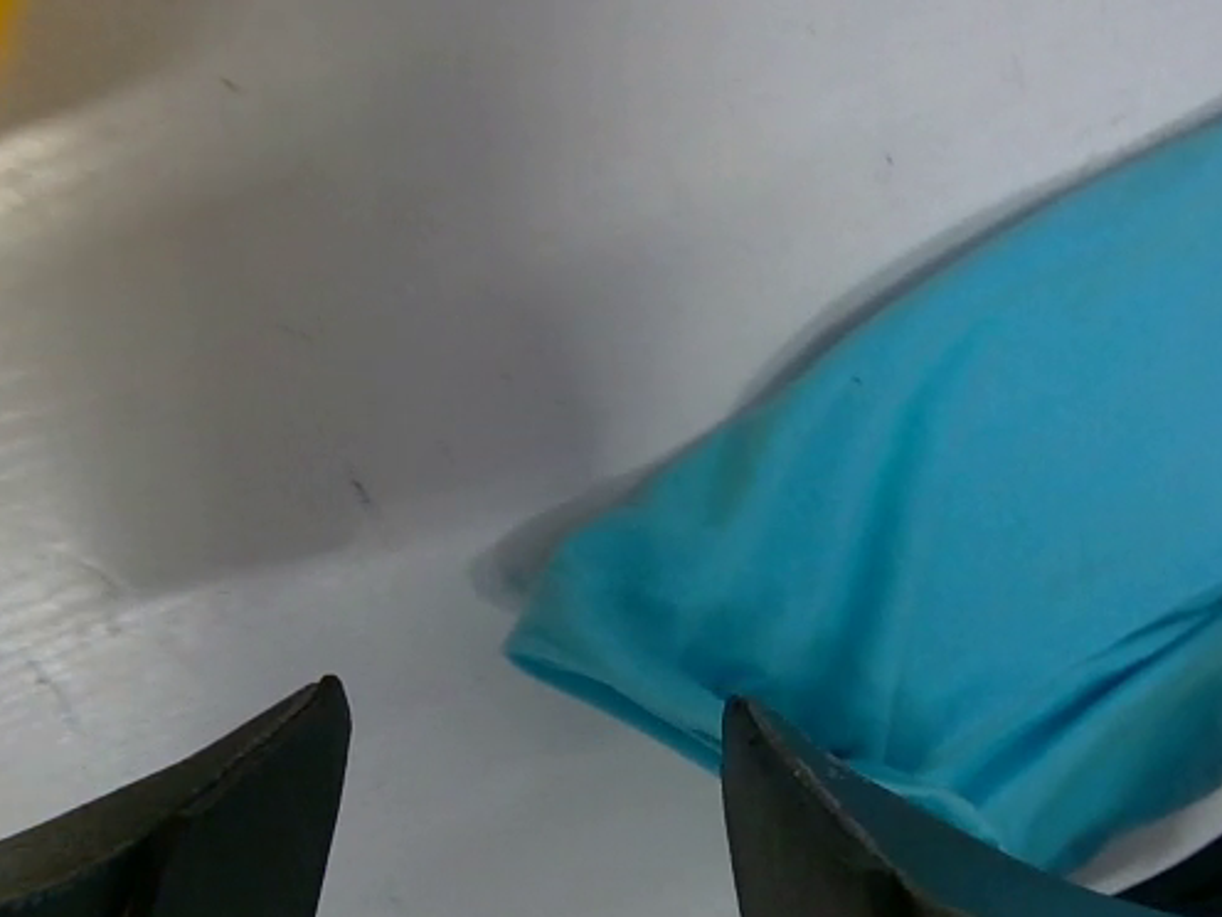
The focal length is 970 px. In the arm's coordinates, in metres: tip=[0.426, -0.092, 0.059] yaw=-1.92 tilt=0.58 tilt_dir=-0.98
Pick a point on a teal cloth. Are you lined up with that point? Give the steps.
Teal cloth: at (1026, 553)
Where the gripper would land: (454, 594)
Gap right in the image ≈ 0.145 m
Gap up in the image ≈ -0.010 m, ignoring height (the point only appears above the landing spot because of the viewpoint)
Image right, in the arm's axes = (cos(yaw), sin(yaw)) = (cos(-1.92), sin(-1.92)) = (-0.342, -0.940)
Image up, in the arm's axes = (-sin(yaw), cos(yaw)) = (0.940, -0.342)
Move = gap right * image right + gap up * image up = 0.145 * (-0.342, -0.940) + (-0.010) * (0.940, -0.342) = (-0.059, -0.133) m
Target = tip + move = (0.426, -0.092) + (-0.059, -0.133) = (0.367, -0.225) m
Distance to move = sqrt((-0.059)^2 + (-0.133)^2) = 0.145 m
Lined up (within 0.02 m)? 0.145 >= 0.02, so no
